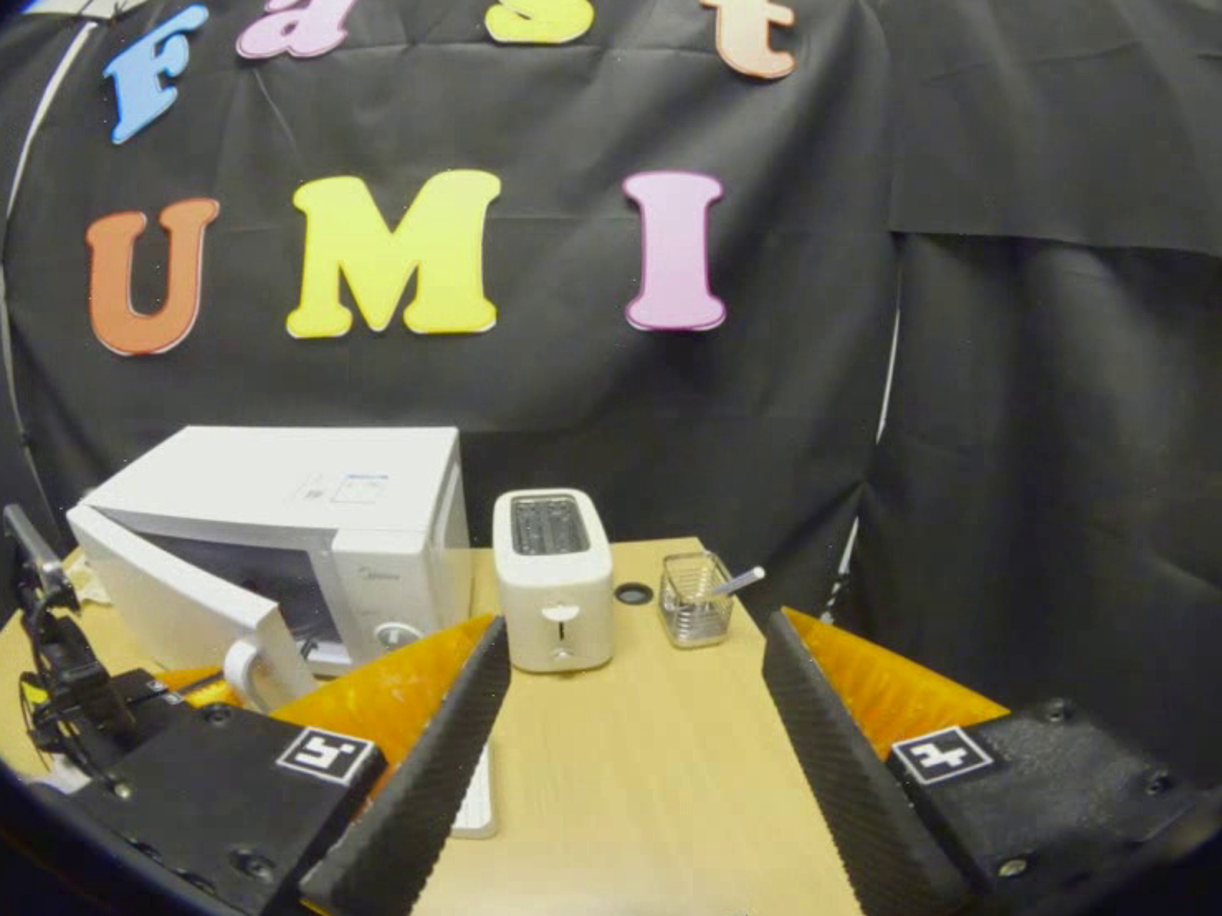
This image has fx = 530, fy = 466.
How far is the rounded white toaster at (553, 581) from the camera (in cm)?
54.9
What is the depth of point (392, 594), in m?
0.397
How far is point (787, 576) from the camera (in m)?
1.061
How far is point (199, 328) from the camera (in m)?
0.687
